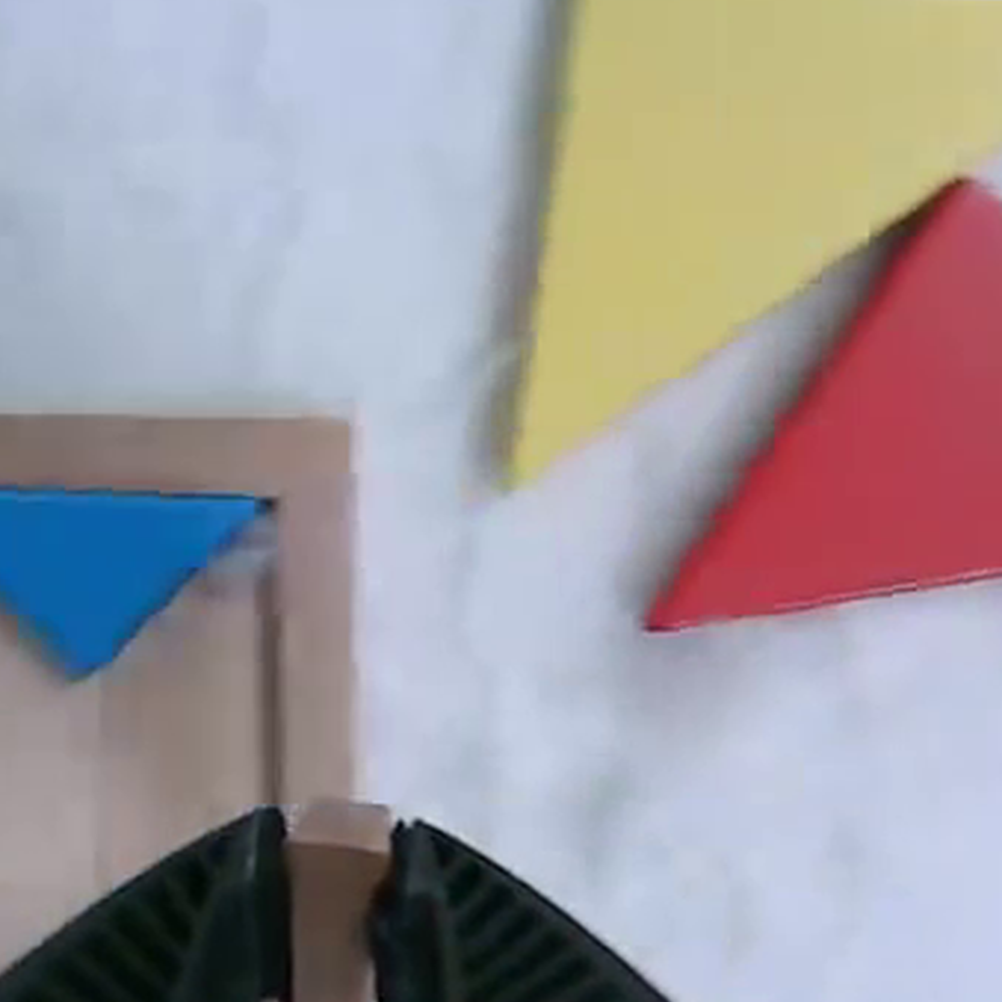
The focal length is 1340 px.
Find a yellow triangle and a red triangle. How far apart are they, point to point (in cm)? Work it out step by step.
Yellow triangle: pixel (734, 158), depth: about 17.0 cm
Red triangle: pixel (988, 424), depth: about 17.0 cm
Gap across the image: about 4.6 cm
Depth gap = 17.0 - 17.0 = 0.0 cm
Straight-line distance = sqrt(gap across the image^2 + depth gap^2) = sqrt(4.6^2 + 0.0^2) = 4.6 cm
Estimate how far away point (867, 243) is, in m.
0.175
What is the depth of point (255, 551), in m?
0.184
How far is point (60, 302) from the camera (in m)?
0.185
